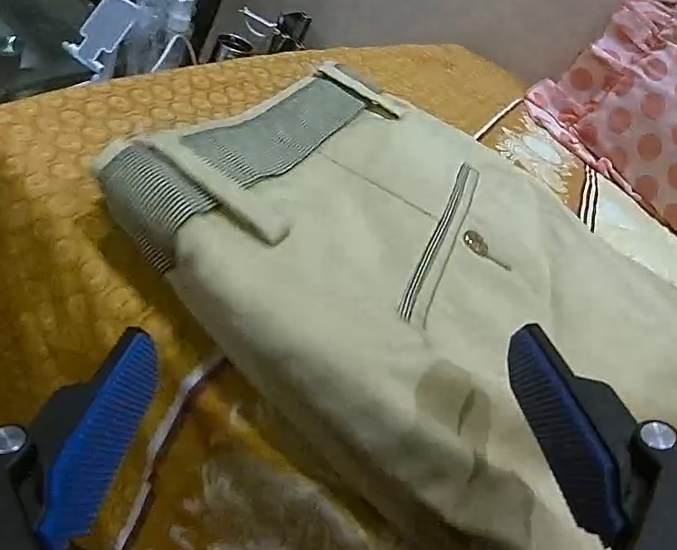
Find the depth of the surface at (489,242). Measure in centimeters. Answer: Approximately 21.2 centimeters.
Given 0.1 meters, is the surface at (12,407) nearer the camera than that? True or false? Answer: False.
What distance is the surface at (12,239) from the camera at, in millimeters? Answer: Approximately 153 millimeters.
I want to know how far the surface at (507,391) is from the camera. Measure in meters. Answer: Approximately 0.149 meters.
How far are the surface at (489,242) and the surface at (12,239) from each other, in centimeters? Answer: Approximately 18.8 centimeters.
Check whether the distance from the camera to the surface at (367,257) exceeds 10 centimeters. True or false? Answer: True.
